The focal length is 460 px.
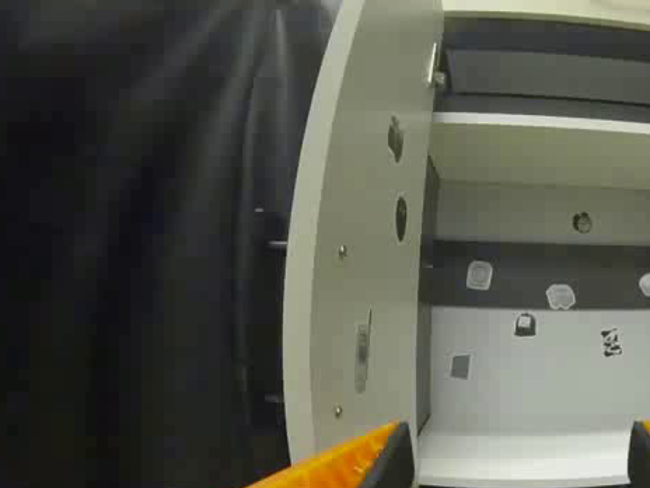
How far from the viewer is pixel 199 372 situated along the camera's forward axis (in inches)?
29.21

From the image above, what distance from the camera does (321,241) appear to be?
21.1cm

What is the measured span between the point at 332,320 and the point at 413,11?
29.5cm

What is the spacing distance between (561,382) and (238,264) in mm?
609

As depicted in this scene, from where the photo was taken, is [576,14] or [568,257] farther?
[568,257]

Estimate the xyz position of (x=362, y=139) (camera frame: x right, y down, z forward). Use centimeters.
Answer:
(1.9, -6.9, 25.8)

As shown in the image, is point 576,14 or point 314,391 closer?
point 314,391

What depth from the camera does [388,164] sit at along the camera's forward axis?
314mm

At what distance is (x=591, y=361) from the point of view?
576 mm

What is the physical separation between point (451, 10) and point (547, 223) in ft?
1.278

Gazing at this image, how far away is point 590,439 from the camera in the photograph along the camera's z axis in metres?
0.465

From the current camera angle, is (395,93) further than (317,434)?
Yes

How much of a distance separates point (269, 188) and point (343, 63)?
692mm

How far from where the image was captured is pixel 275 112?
926 millimetres

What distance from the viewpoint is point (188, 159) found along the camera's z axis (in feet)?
2.563

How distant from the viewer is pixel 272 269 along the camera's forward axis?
87.5cm

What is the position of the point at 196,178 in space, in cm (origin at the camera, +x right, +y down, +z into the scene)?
(-24.3, -12.6, 79.5)
